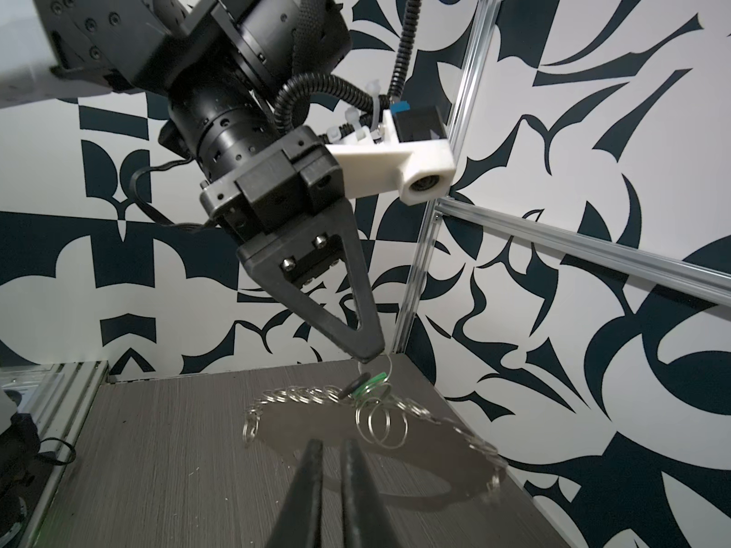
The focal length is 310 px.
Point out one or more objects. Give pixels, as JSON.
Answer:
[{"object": "dark key", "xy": [353, 385]}]

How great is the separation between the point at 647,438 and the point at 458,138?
2.029 ft

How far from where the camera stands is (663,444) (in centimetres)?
45.3

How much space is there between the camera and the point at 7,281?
0.477 metres

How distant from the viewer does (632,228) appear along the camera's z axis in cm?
48.6

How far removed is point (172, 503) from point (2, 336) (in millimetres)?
458

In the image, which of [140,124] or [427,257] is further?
[427,257]

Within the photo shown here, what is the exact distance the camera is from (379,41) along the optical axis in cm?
62.7

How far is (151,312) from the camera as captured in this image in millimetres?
606

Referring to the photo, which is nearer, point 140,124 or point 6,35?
point 6,35

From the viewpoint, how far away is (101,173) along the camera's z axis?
491 mm

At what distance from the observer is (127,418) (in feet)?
1.626

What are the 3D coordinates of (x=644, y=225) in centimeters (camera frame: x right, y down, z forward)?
(38.6, -6.4, 47.3)

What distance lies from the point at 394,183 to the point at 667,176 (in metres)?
0.460

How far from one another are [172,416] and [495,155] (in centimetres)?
80.4

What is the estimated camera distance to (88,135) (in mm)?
468

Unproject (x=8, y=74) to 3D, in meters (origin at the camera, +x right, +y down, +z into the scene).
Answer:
(-0.215, -0.114, 0.164)

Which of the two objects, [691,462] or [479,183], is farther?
[479,183]
